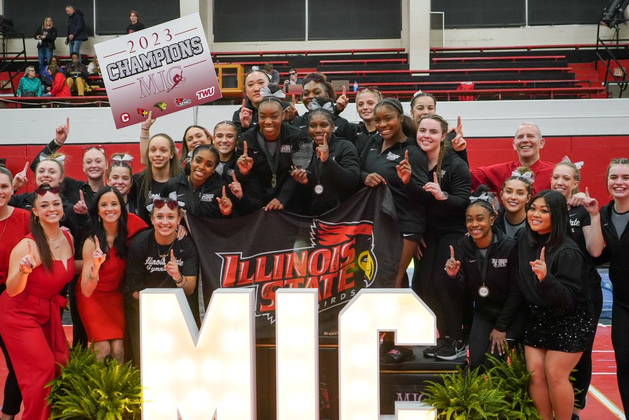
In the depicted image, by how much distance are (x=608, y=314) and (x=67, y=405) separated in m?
7.76

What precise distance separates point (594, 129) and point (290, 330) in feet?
40.3

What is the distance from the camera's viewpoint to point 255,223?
520 centimetres

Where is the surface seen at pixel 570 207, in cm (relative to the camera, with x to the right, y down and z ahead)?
(184, -2, 497)

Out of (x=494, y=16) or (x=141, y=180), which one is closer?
(x=141, y=180)

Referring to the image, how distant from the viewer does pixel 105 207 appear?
16.0ft

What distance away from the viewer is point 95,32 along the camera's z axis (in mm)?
19530

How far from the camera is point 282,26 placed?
19395mm

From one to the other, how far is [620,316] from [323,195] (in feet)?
7.68

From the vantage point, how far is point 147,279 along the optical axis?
4972 millimetres

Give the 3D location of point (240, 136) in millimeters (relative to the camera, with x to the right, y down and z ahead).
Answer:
(-597, -594, 5555)

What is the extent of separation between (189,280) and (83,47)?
16327 millimetres

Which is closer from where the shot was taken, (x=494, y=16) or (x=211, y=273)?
(x=211, y=273)

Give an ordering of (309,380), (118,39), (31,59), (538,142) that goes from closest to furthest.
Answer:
(309,380), (538,142), (118,39), (31,59)

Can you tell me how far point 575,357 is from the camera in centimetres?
455

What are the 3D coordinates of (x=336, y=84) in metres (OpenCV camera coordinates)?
(0.47, -2.73, 15.04)

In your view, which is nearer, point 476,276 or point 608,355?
point 476,276

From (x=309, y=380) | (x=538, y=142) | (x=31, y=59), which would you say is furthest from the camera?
(x=31, y=59)

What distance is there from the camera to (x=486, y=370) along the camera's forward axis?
486 cm

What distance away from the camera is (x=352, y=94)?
1523 cm

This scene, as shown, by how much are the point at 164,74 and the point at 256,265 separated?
2.79 m

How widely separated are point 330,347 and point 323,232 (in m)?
0.85

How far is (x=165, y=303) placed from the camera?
4.69 m
